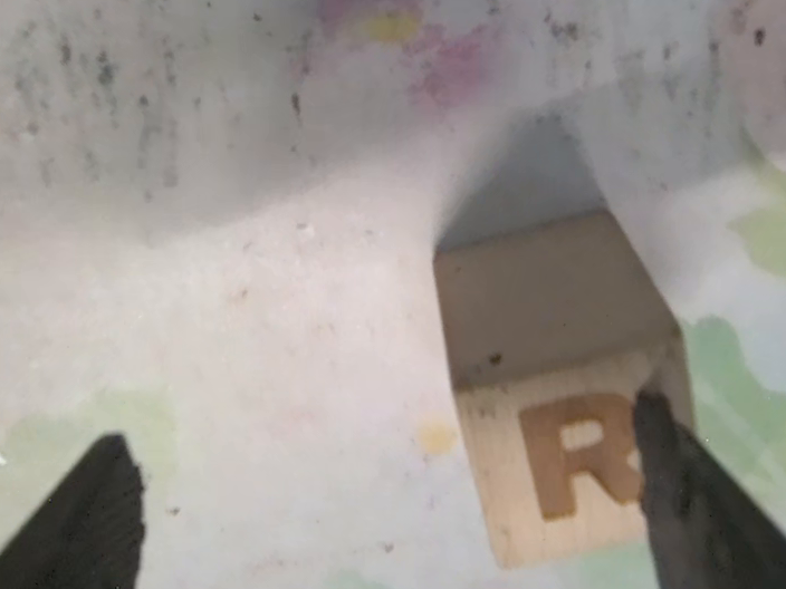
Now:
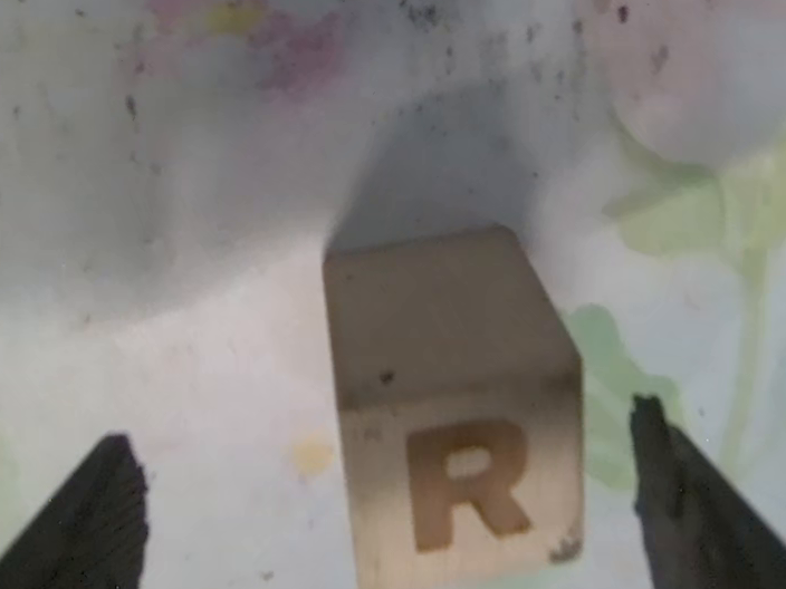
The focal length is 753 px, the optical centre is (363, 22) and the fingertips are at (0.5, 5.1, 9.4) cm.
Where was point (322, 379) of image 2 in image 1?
[442, 364]
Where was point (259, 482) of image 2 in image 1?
[386, 457]
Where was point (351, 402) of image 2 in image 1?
[463, 383]
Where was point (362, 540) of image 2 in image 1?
[488, 510]
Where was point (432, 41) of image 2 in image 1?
[572, 55]
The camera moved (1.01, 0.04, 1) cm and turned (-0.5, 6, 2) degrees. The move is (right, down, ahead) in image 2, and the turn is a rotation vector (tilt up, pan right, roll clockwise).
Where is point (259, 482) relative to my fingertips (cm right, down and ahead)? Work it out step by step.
In image 1: (386, 457)
Lens distortion: small
Corrected for the turn = (386, 457) rotated by (0.5, -6, -2) degrees = (322, 449)
Shift in x = 322 - 259 = 63 px
Pixels from centre = 322 - 363 = -41 px
Depth = (focal length * move right - pixels from centre * move ahead) / shift = (753 * 1.01 - (-41) * 1) / 63 = (760.53 - (-41)) / 63 = 801.53 / 63 = 12.7 cm
Right of the camera: about -1.8 cm
Down from the camera: about 7.3 cm
Offset = (right, down, depth) - fingertips = (-1.8, 7.3, 12.7) - (0.5, 5.1, 9.4) = (-2.3, 2.2, 3.3) cm
Between the fingers? no
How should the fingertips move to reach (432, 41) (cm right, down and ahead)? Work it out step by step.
In image 1: (572, 55)
Lens distortion: small
Corrected for the turn = (572, 55) rotated by (0.5, -6, -2) degrees = (490, 42)
Shift in x = 490 - 432 = 58 px
Pixels from centre = 490 - 363 = 127 px
Depth = (focal length * move right - pixels from centre * move ahead) / shift = (753 * 1.01 - 127 * 1) / 58 = (760.53 - 127) / 58 = 633.53 / 58 = 10.9 cm
Right of the camera = (x - centre x) * depth / focal length = (432 - 363) * 10.9 / 753 = 1.0 cm
Down from the camera = (y - centre y) * depth / focal length = (41 - 22) * 10.9 / 753 = 0.3 cm
Offset = (right, down, depth) - fingertips = (1.0, 0.3, 10.9) - (0.5, 5.1, 9.4) = (0.5, -4.8, 1.5) cm
Between the fingers? no
